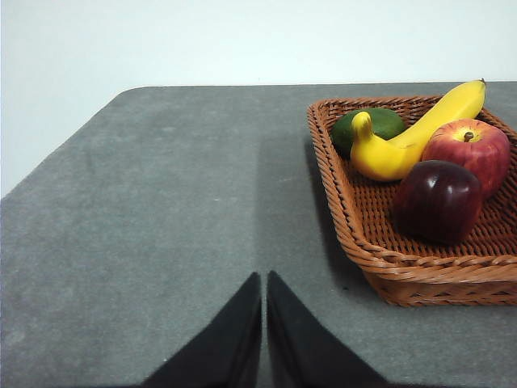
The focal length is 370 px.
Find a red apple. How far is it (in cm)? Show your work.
Location: (437, 204)
Edges: (427, 239), (448, 162)
Size in the image = √((448 − 427)² + (239 − 162)²) = 80 px
True size ≈ 6.0 cm
Depth = focal length × true size ÷ size in the image = 370 × 6.0 ÷ 80 = 27.8 cm
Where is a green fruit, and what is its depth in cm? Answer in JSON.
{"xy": [388, 124], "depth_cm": 39.5}
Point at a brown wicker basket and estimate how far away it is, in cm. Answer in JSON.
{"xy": [409, 271], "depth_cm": 20.7}
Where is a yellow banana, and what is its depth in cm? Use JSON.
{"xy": [384, 161], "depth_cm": 33.7}
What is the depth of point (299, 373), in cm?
7.0
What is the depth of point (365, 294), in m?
0.269
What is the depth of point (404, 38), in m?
0.668
